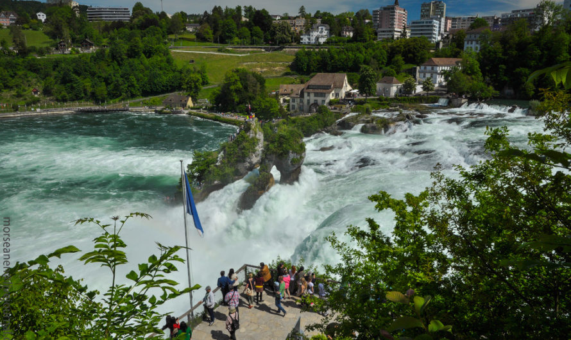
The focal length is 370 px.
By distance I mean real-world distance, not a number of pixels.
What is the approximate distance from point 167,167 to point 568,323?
35.9 metres

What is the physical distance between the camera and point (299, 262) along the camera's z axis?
1603cm

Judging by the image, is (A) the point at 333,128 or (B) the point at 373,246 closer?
(B) the point at 373,246

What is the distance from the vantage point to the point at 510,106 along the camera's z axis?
5034cm

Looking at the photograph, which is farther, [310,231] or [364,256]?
[310,231]

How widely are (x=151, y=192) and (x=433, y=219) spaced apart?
1036 inches

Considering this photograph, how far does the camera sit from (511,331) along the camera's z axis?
4.27m

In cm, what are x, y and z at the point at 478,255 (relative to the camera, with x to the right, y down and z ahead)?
(303, 134, 577)

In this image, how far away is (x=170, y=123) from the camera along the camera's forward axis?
214 ft

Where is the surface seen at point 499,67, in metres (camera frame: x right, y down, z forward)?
(37.46, -17.91, 64.56)

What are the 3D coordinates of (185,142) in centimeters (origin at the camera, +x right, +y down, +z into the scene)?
(-1333, -364, 4928)

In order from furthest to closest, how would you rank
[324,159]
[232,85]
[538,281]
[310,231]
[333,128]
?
[232,85] → [333,128] → [324,159] → [310,231] → [538,281]

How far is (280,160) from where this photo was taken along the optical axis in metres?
25.8

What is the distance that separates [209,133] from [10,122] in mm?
38259

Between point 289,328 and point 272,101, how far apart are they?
55797 mm

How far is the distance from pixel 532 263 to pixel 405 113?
49119mm

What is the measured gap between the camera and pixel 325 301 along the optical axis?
765cm

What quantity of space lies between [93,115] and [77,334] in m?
82.6

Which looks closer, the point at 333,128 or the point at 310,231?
the point at 310,231

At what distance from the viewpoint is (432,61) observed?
248ft

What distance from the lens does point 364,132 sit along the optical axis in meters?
44.2

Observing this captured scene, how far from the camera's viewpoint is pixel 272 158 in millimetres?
25797

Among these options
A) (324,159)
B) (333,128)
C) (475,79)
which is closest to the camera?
(324,159)
